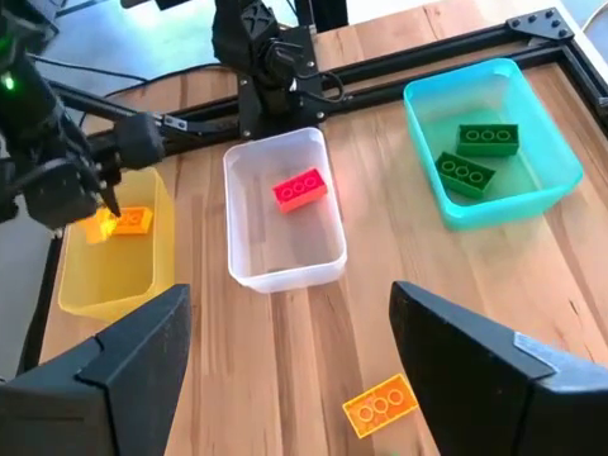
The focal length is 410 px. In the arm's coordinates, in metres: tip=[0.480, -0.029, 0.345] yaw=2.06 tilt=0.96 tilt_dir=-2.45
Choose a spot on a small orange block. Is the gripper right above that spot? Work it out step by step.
Small orange block: at (388, 400)
Going straight down, the gripper lands at: (367, 435)
Offset right in the image ≈ 0.024 m
Offset up in the image ≈ 0.028 m
Image right, in the arm's axes = (cos(yaw), sin(yaw)) = (cos(2.06), sin(2.06)) = (-0.470, 0.883)
Image up, in the arm's axes = (-sin(yaw), cos(yaw)) = (-0.883, -0.470)
Move = offset right × image right + offset up × image up = 0.024 × (-0.470, 0.883) + 0.028 × (-0.883, -0.470) = (-0.036, 0.008) m
Goal = tip + move = (0.480, -0.029) + (-0.036, 0.008) = (0.444, -0.021) m
Length of the move = √((-0.036)² + 0.008²) = 0.037 m
Lined up (within 0.02 m)? 0.037 ≥ 0.02, so no
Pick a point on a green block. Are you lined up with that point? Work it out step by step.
Green block: at (466, 177)
Going straight down, the gripper lands at: (367, 435)
Offset right in the image ≈ 0.151 m
Offset up in the image ≈ 0.262 m
Image right, in the arm's axes = (cos(yaw), sin(yaw)) = (cos(2.06), sin(2.06)) = (-0.470, 0.883)
Image up, in the arm's axes = (-sin(yaw), cos(yaw)) = (-0.883, -0.470)
Move = offset right × image right + offset up × image up = 0.151 × (-0.470, 0.883) + 0.262 × (-0.883, -0.470) = (-0.302, 0.010) m
Goal = tip + move = (0.480, -0.029) + (-0.302, 0.010) = (0.178, -0.019) m
Length of the move = √((-0.302)² + 0.010²) = 0.302 m
Lined up (within 0.02 m)? 0.302 ≥ 0.02, so no
